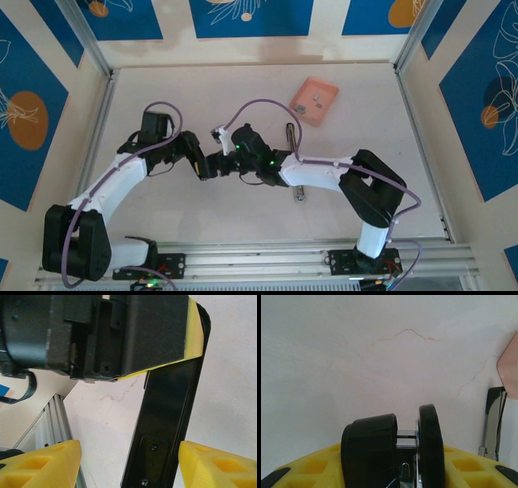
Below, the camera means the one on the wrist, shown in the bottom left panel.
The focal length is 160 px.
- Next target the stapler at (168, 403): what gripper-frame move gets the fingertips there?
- The move that takes the tool tip to the stapler at (168, 403), in its own frame, is 0.025 m to the right, 0.020 m up and 0.019 m forward.
